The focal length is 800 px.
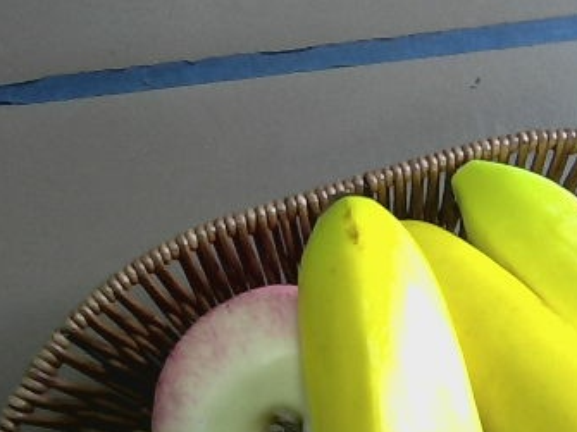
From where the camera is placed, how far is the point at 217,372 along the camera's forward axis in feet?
0.714

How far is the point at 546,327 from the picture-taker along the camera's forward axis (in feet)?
0.681

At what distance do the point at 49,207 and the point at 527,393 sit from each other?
0.184m

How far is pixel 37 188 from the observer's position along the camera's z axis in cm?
29.5

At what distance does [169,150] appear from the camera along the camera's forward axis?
0.303 meters

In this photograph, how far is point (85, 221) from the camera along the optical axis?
11.63 inches

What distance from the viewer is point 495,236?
237mm

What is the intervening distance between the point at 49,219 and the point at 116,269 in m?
0.031

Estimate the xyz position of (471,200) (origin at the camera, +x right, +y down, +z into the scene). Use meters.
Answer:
(0.056, -0.005, 0.248)

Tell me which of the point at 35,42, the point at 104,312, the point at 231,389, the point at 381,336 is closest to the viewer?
the point at 381,336

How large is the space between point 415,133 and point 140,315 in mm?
130

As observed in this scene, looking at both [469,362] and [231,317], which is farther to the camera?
[231,317]

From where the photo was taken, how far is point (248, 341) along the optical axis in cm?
22.1

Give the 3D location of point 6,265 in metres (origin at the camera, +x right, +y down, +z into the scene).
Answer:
(-0.105, 0.018, 0.290)

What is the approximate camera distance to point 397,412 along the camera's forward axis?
18.1cm

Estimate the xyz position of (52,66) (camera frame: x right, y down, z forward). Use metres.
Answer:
(-0.090, -0.057, 0.302)

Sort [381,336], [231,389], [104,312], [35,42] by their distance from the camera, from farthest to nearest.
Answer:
[35,42] > [104,312] > [231,389] > [381,336]

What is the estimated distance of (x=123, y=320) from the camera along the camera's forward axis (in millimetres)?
257

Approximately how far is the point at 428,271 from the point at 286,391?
0.050 m

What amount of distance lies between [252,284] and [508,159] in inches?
3.81

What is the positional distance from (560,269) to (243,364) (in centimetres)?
9.1

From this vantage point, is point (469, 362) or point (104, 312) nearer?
point (469, 362)

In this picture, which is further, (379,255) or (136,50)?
(136,50)
